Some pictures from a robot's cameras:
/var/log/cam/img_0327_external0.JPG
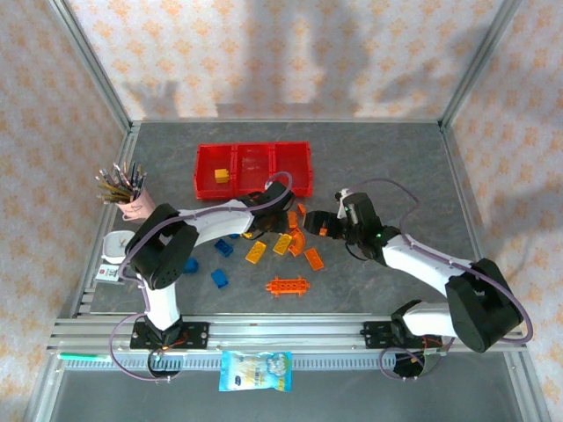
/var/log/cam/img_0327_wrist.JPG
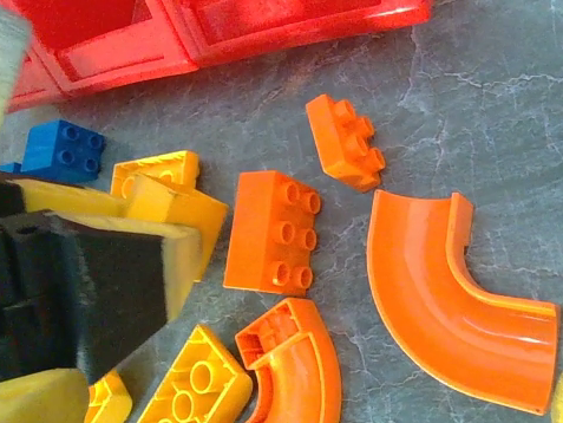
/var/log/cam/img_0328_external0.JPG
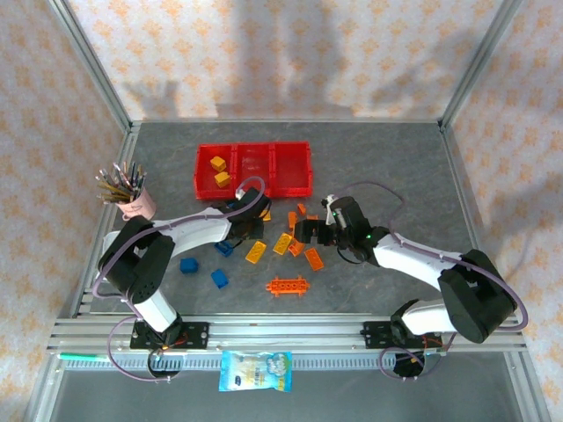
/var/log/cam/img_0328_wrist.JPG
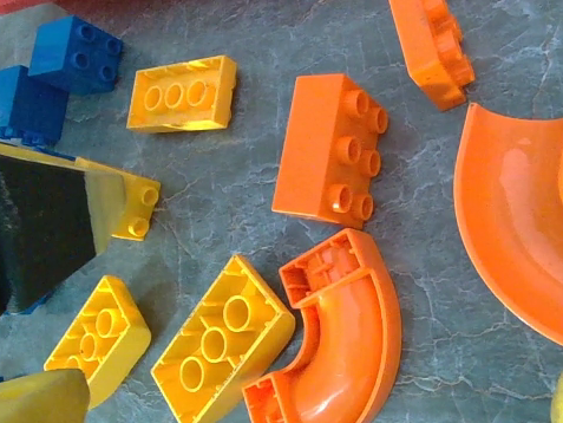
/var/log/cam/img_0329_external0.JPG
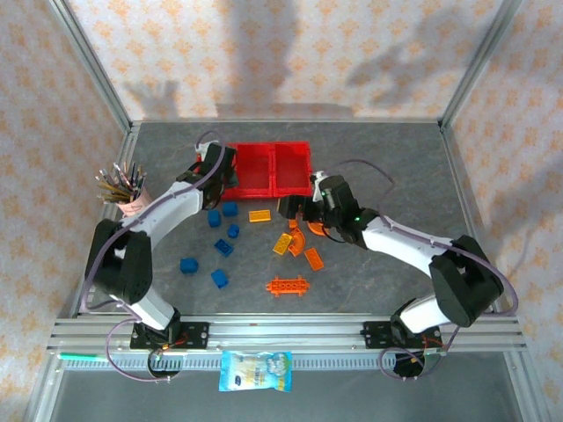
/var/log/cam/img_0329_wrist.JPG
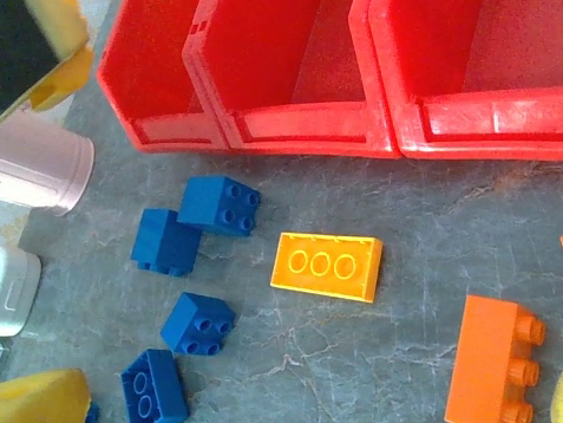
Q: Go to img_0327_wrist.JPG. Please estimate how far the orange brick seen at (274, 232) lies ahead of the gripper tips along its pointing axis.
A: 3.6 in along the approach axis.
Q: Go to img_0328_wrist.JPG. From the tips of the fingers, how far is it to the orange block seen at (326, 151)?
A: Approximately 3.1 in.
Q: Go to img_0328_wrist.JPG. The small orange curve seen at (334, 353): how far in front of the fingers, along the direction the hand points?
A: Looks like 2.1 in.
